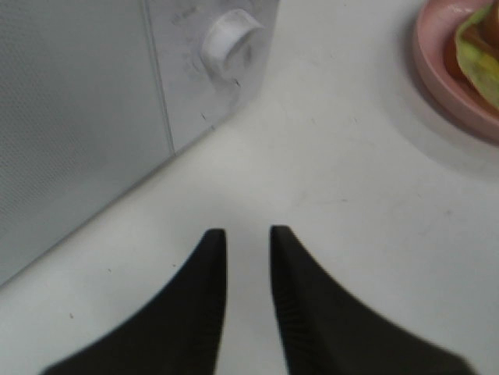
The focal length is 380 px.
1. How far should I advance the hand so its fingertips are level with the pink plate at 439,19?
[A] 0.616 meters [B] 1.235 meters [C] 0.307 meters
C
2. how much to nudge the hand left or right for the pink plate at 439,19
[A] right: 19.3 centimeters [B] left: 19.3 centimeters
A
